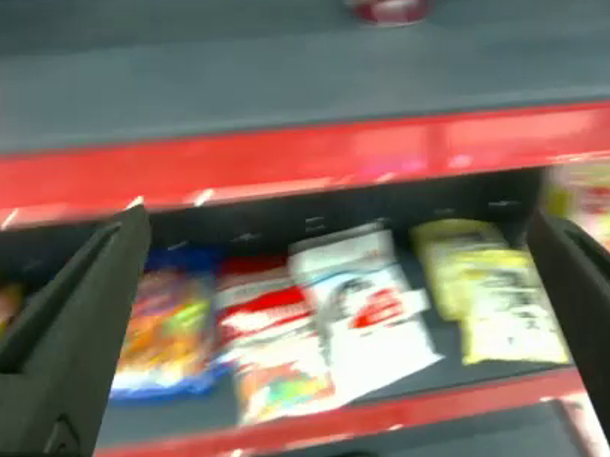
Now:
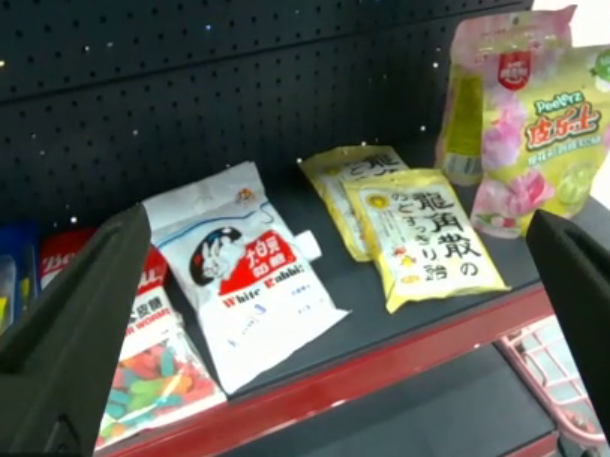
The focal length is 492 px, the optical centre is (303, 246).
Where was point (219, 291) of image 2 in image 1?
[348, 326]
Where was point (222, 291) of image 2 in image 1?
[350, 326]
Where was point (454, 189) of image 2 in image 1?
[537, 271]
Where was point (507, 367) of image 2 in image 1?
[560, 420]
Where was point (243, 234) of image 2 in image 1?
[372, 285]
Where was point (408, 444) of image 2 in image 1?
out of view
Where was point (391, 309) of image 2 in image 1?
[468, 363]
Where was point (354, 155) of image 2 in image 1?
[461, 228]
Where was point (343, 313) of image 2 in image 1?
[438, 358]
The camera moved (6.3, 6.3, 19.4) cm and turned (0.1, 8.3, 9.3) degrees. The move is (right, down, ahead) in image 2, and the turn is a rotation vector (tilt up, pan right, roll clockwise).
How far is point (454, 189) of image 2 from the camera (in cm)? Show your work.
Same point in image 1: (537, 271)
Lens distortion: small
With the camera's turn undone = (537, 271) rotated by (-0.1, -8.3, -9.3) degrees = (456, 240)
Disparity in y = 240 − 189 = 51 px
Pixels from centre = 240 − 246 = -6 px
Depth = (focal length × move down − pixels from centre × move ahead) ÷ disparity = (492 × 6.3 − (-6) × 19.4) ÷ 51 = (3099.6 − (-116.4)) ÷ 51 = 3216 ÷ 51 = 63.1 cm
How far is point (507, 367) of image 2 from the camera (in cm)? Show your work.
Same point in image 1: (560, 420)
Lens distortion: small
With the camera's turn undone = (560, 420) rotated by (-0.1, -8.3, -9.3) degrees = (498, 374)
Disparity in x = 498 − 507 = -9 px, too small to triangulate
Estimated depth ≈ 90.0 cm
